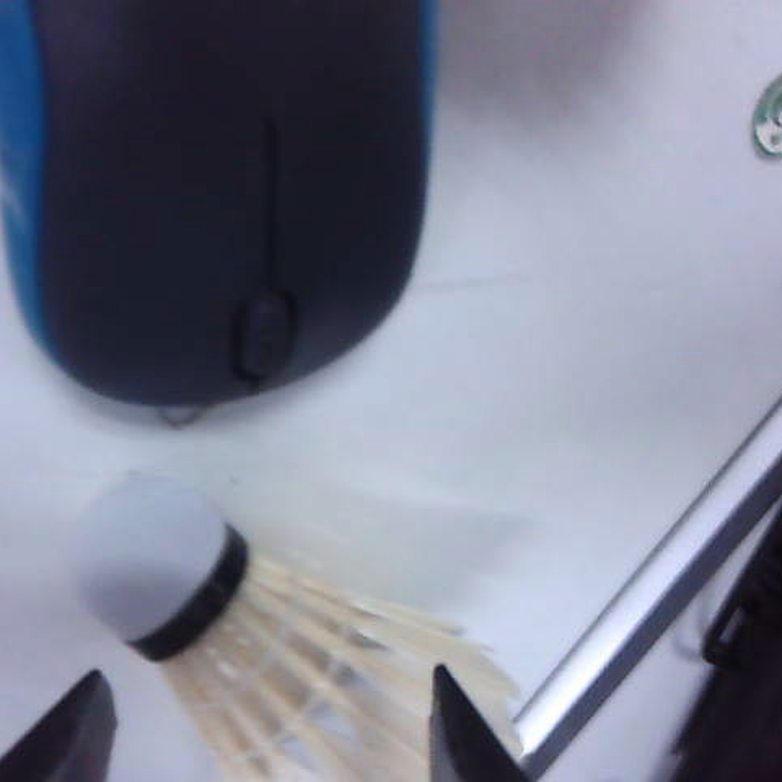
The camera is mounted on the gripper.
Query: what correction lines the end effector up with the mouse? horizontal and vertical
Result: 6 mm to the left, then 61 mm up
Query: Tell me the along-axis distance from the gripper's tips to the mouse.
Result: 19 mm
